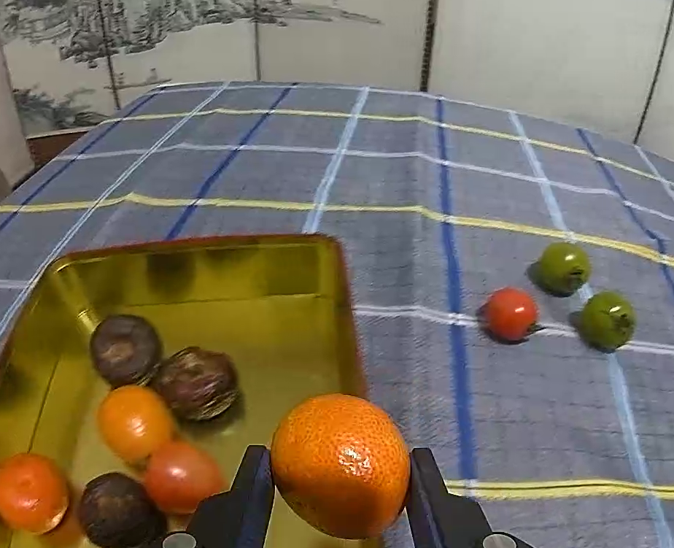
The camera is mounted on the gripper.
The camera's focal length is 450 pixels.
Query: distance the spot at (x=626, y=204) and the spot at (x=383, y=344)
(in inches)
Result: Around 13.6 in, point to point.
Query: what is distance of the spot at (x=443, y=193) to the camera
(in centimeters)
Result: Approximately 37.9 cm.
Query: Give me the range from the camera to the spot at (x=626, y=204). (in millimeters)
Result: The camera is 404 mm from the spot at (x=626, y=204).
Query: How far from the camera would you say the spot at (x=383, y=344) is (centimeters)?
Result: About 24.8 cm from the camera.
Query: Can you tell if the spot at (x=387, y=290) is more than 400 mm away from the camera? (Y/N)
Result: N.
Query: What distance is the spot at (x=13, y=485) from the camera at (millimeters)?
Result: Close to 139 mm.
